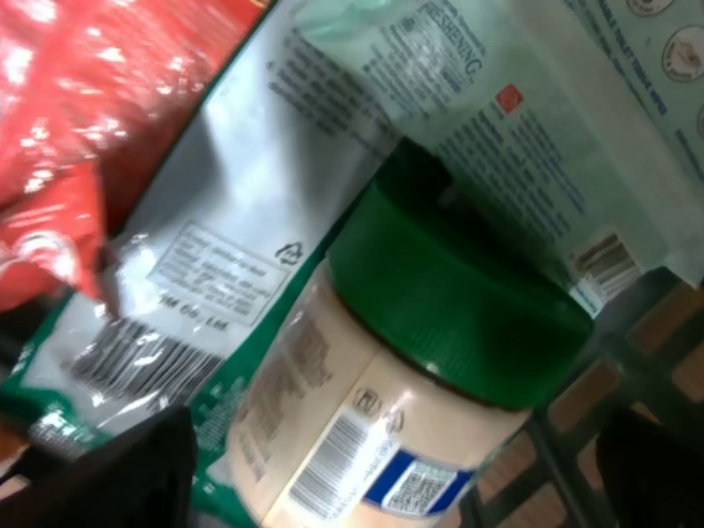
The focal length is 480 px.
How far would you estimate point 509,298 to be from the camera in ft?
0.284

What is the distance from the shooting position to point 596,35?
10.5 cm

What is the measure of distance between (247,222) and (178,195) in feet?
0.063

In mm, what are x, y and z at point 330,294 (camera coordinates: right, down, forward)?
(-4, 6, 102)

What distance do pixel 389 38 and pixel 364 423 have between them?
8.5cm

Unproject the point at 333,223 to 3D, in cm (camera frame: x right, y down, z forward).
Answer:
(-0.5, -1.2, 14.7)

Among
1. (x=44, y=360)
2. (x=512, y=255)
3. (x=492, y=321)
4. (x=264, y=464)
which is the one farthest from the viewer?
(x=44, y=360)

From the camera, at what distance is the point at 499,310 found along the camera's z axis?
3.42 inches

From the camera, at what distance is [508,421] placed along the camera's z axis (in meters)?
0.099

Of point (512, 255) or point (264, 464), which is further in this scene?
point (512, 255)

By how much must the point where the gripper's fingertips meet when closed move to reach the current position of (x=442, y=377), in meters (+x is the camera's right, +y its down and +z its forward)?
(0.010, -0.012, -0.003)

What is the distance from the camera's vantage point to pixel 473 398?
9.3 cm

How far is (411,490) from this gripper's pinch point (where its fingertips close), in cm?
1.7

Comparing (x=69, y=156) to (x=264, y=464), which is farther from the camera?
(x=69, y=156)

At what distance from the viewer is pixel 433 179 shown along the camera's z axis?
0.143 metres

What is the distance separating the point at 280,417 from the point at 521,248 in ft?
0.250

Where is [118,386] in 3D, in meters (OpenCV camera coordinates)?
(-0.075, 0.039, 0.159)

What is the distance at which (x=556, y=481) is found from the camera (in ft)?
0.448

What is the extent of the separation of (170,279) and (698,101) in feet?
0.490

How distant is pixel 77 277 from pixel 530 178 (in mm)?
106

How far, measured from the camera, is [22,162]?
13.3cm

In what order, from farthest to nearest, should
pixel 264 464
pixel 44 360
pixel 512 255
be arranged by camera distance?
pixel 44 360 > pixel 512 255 > pixel 264 464

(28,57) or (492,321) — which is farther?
(28,57)

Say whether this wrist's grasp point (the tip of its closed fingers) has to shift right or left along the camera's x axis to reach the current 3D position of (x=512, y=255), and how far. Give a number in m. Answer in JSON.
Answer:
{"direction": "right", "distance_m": 0.037}

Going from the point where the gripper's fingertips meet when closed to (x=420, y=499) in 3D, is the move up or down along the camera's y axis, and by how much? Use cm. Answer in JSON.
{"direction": "down", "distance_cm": 1.7}

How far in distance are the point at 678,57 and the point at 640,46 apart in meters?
0.011

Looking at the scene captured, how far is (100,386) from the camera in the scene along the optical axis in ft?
0.523
